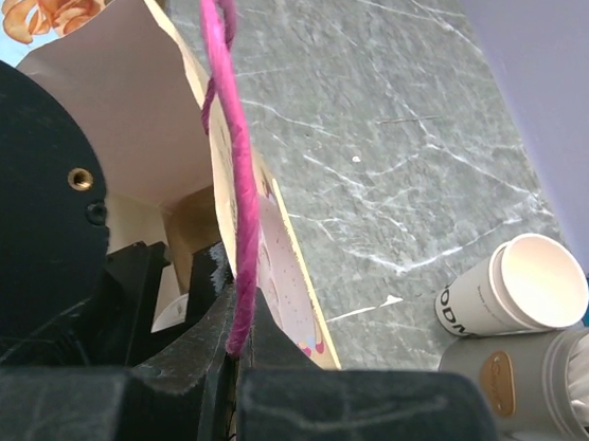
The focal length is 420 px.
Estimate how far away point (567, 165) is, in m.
0.553
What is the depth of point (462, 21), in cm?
63.3
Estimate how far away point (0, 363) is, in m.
0.070
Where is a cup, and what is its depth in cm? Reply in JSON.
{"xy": [529, 288], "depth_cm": 37.1}
